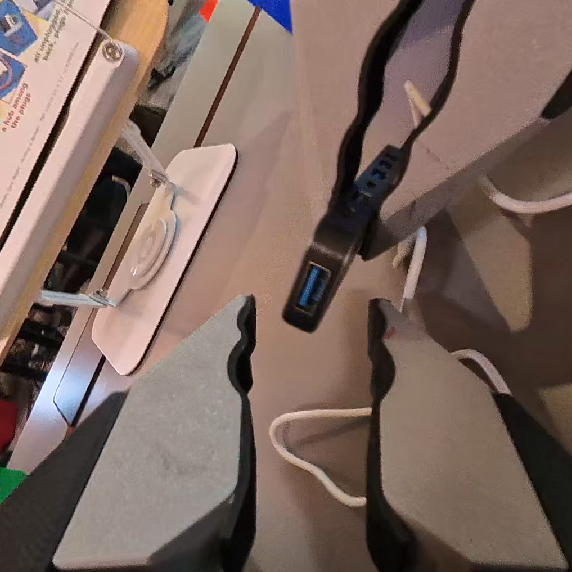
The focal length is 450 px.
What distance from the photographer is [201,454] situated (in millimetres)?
77

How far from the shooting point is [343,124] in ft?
0.40

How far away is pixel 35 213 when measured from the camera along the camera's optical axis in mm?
298

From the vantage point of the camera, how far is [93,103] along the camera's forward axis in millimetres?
304

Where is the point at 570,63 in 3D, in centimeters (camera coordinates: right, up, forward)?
(5.7, 4.3, 9.3)

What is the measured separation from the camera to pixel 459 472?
0.07 m

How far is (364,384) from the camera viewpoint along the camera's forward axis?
0.20m

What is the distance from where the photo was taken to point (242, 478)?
0.235ft

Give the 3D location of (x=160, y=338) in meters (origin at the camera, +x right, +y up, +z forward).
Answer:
(-0.103, -0.047, 0.382)

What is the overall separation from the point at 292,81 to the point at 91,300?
27.1cm

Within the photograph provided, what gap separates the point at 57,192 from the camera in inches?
11.97

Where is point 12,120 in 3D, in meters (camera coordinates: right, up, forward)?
(-0.172, 0.101, 0.316)

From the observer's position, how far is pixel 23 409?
3.62 m
